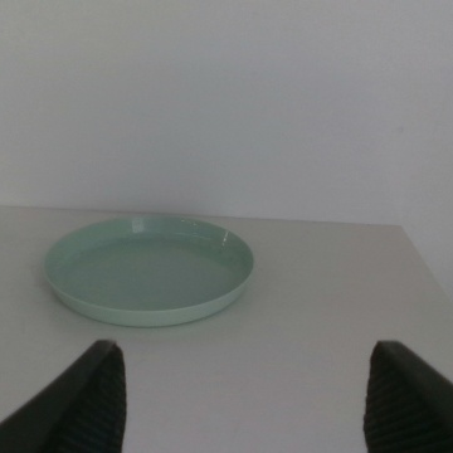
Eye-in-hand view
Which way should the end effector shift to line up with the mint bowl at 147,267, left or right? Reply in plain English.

Should be left.

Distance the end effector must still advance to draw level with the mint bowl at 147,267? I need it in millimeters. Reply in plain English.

Roughly 390 mm ahead of the tips.

